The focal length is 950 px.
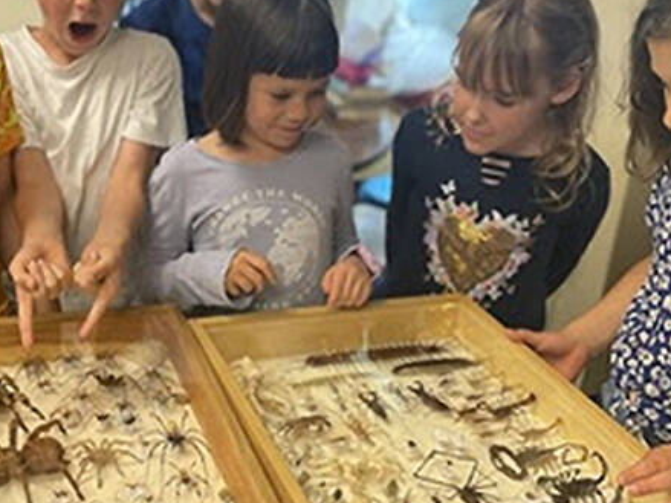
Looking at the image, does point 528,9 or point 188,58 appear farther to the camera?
point 188,58

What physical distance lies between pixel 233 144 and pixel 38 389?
0.46m

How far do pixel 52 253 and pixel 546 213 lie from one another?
0.75 meters

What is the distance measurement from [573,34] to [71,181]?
2.53 feet

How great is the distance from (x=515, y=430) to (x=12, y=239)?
71 cm

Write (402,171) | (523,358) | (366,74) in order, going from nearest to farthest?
(523,358), (402,171), (366,74)

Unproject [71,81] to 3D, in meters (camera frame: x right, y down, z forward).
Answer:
(-0.39, -0.25, 1.40)

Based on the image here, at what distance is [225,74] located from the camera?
135 cm

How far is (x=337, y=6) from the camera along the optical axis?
1923 mm

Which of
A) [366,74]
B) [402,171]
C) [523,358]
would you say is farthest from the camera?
[366,74]

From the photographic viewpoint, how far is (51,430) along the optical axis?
42.1 inches

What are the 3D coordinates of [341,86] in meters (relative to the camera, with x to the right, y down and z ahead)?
(0.01, -0.31, 1.78)

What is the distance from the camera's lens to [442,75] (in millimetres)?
1542

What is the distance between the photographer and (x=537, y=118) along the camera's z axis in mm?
1405

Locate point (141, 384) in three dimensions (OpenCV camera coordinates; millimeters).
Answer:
(-239, 164, 1165)

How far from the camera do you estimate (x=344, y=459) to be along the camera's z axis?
3.55 ft

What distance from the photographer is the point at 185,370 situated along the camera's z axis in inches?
46.4

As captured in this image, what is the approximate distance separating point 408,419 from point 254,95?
1.64 feet

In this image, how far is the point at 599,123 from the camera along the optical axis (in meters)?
1.46

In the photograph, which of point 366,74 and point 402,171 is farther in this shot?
point 366,74

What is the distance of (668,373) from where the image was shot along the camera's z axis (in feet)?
4.03

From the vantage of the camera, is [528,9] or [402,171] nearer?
[528,9]

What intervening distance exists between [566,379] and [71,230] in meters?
0.75
